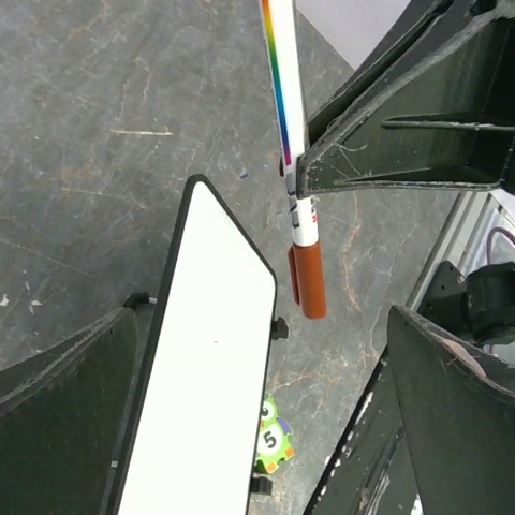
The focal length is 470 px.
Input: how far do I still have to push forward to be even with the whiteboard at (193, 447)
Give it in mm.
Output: 24 mm
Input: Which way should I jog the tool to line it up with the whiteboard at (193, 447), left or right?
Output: Left
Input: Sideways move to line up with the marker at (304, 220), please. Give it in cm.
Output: Right 1.7 cm
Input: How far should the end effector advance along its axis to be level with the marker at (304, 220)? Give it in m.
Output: 0.044 m
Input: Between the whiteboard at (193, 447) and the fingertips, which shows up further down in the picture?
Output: The whiteboard at (193, 447)
